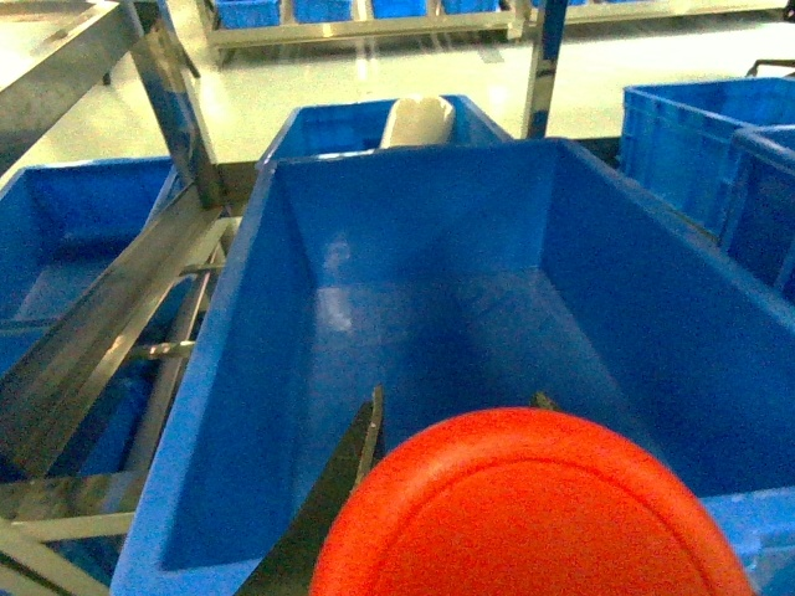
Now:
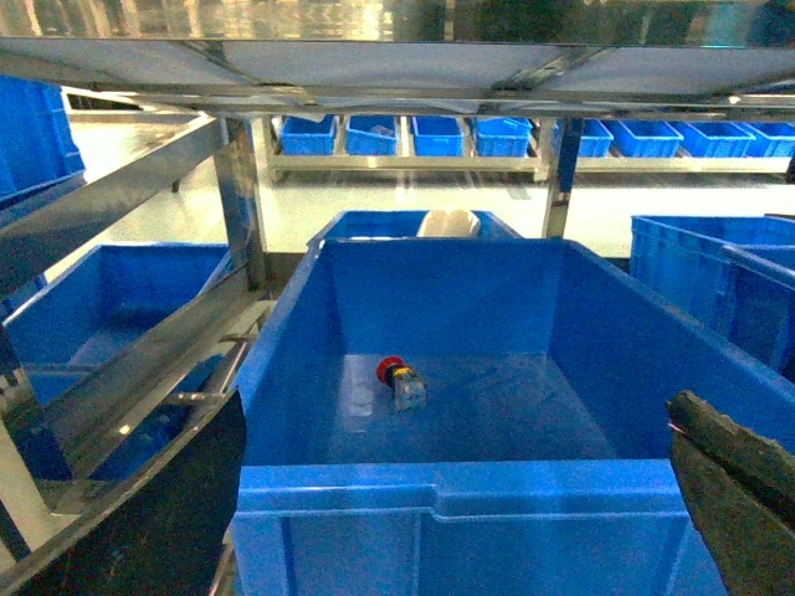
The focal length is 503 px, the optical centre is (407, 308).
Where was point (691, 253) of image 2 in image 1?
[692, 133]
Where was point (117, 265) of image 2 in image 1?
[49, 190]
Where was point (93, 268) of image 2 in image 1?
[21, 198]
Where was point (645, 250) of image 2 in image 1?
[639, 129]
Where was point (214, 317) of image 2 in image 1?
[170, 246]
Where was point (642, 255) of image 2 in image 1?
[635, 134]
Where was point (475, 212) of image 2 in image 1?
[447, 98]
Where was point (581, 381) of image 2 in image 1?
[579, 303]
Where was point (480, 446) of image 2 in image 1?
[474, 389]
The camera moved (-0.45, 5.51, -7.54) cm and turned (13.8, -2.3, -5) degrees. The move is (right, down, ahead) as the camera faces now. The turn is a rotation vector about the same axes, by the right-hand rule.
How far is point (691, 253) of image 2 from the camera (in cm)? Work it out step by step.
Same point in image 1: (692, 133)
Lens distortion: small
With the camera's turn undone = (692, 133) rotated by (-13.8, 2.3, 5) degrees = (714, 283)
Disparity in y = 283 - 253 = 30 px
Pixels from centre = 283 - 308 = -25 px
Depth = (focal length * move down - pixels from centre * move ahead) / disparity = (503 * 5.51 - (-25) * (-7.54)) / 30 = (2771.53 - 188.5) / 30 = 2583.03 / 30 = 86.1 cm
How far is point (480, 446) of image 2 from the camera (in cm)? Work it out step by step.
Same point in image 1: (474, 389)
Lens distortion: small
With the camera's turn undone = (474, 389) rotated by (-13.8, 2.3, 5) degrees = (487, 529)
Disparity in y = 529 - 446 = 83 px
Pixels from centre = 529 - 308 = 221 px
Depth = (focal length * move down - pixels from centre * move ahead) / disparity = (503 * 5.51 - 221 * (-7.54)) / 83 = (2771.53 - (-1666.34)) / 83 = 4437.87 / 83 = 53.5 cm
